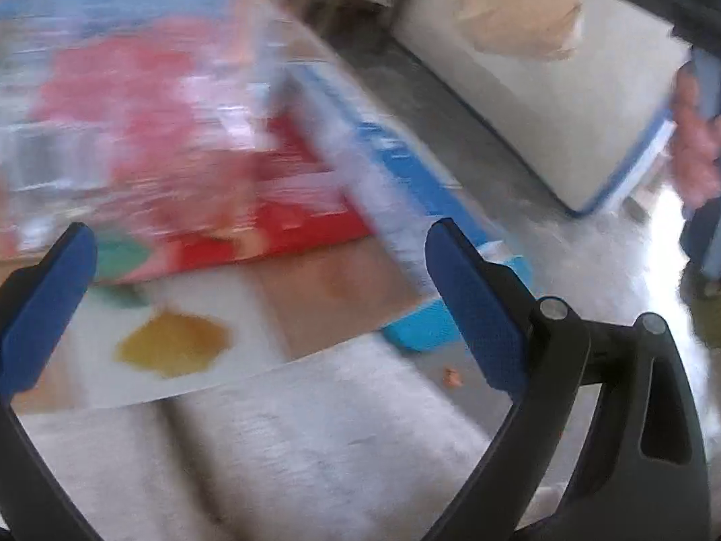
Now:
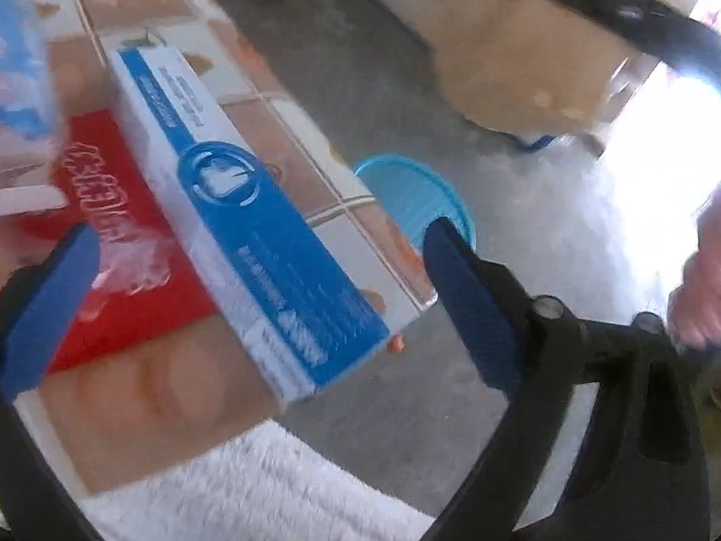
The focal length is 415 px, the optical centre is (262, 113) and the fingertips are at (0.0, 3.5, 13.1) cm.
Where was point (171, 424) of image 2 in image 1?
[352, 305]
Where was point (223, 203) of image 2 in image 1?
[389, 154]
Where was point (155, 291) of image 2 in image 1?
[334, 215]
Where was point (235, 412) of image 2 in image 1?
[393, 300]
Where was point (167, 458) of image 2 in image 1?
[349, 330]
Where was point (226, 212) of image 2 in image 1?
[389, 160]
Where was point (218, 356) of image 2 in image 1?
[379, 263]
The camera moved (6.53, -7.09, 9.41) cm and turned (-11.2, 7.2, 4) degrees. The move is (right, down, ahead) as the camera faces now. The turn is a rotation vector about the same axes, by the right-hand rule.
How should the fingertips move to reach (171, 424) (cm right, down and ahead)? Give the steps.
Same point in image 1: (352, 305)
Lens distortion: too large to triangulate
Depth: about 13.6 cm
Right of the camera: about -3.8 cm
Down from the camera: about 13.1 cm
From the fingertips = (right, down, depth) - fingertips = (-3.8, 13.1, 13.6) - (0.0, 3.5, 13.1) = (-3.8, 9.6, 0.5) cm
Between the fingers? no
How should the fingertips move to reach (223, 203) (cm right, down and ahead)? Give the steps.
Same point in image 1: (389, 154)
Lens distortion: small
Without the rotation = (389, 154) rotated by (11.2, -7.2, -4) degrees = (334, 66)
Disparity in y = 66 - 203 = -137 px
Pixels from centre = 66 - 113 = -47 px
Depth = (focal length * move down - pixels from centre * move ahead) / disparity = (415 * (-7.09) - (-47) * 9.41) / (-137) = (-2942.35 - (-442.27)) / (-137) = -2500.08 / (-137) = 18.2 cm
Right of the camera = (x - centre x) * depth / focal length = (223 - 262) * 18.2 / 415 = -1.7 cm
Down from the camera = (y - centre y) * depth / focal length = (203 - 113) * 18.2 / 415 = 3.9 cm
From the fingertips = (right, down, depth) - fingertips = (-1.7, 3.9, 18.2) - (0.0, 3.5, 13.1) = (-1.7, 0.4, 5.1) cm
Between the fingers? no
